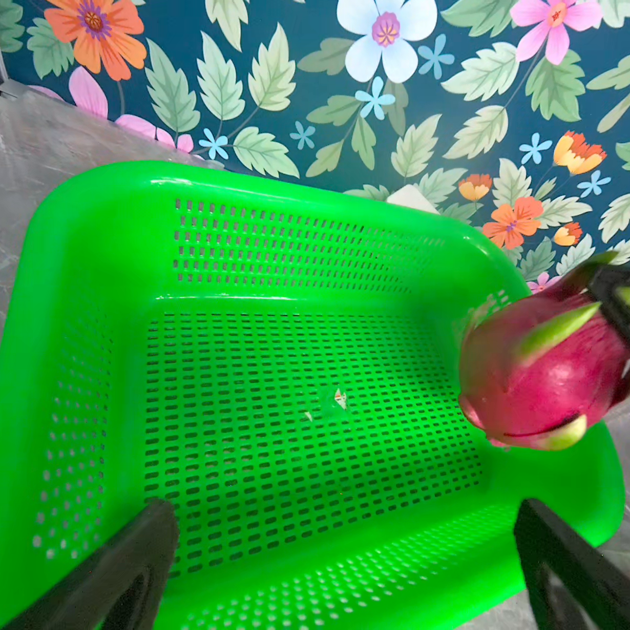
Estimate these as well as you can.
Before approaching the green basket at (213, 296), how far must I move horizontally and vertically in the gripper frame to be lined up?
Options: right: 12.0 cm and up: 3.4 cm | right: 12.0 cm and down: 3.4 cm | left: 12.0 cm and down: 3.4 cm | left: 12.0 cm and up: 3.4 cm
left: 12.0 cm and down: 3.4 cm
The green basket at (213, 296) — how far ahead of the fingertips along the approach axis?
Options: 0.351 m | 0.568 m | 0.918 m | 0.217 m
0.217 m
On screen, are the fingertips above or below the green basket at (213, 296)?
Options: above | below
below
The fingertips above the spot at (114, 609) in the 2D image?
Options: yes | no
yes
